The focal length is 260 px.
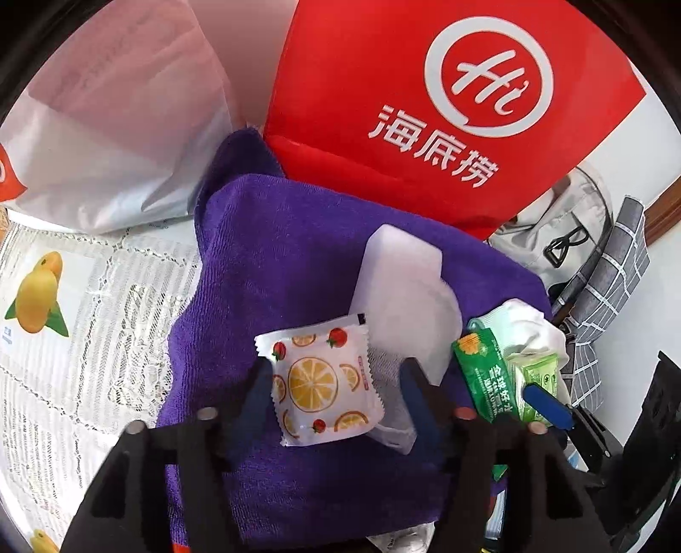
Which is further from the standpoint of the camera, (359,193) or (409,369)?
(359,193)

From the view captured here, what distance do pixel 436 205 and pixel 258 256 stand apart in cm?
14.3

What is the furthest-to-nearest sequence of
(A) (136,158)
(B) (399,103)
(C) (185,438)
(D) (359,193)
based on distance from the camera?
1. (D) (359,193)
2. (B) (399,103)
3. (A) (136,158)
4. (C) (185,438)

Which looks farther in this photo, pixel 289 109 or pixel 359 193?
pixel 359 193

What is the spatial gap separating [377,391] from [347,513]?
0.239 feet

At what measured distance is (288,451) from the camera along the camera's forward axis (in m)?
0.120

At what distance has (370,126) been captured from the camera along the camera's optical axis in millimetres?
137

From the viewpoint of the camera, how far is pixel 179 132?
10.5cm

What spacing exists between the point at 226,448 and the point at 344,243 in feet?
0.451

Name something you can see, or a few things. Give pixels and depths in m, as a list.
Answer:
- purple towel (272, 264): 0.146 m
- orange-print sachet (319, 385): 0.125 m

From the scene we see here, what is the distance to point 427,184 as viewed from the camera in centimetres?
17.4

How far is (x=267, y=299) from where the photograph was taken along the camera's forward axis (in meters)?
0.140

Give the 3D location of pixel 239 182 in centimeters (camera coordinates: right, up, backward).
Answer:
(-6.0, 7.0, -14.3)

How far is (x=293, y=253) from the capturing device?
154 millimetres

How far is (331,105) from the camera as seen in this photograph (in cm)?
12.7

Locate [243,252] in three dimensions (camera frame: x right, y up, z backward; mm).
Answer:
(-51, 23, -136)

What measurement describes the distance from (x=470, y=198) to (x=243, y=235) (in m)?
0.169

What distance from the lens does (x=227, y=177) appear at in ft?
0.485
